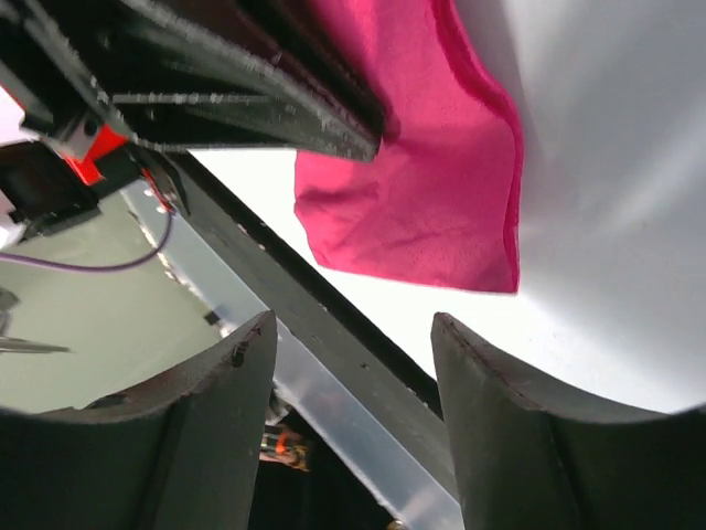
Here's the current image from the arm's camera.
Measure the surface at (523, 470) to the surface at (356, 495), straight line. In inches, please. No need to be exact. Roughly 35 inches.
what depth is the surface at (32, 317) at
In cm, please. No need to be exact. About 134 centimetres.
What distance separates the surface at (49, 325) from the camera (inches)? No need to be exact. The surface at (49, 325) sits about 54 inches away.
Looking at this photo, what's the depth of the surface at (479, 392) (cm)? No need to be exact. Estimated at 9 centimetres.
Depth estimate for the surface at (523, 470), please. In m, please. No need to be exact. Close to 0.07 metres.
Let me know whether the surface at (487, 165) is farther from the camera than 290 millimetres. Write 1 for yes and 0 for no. 0
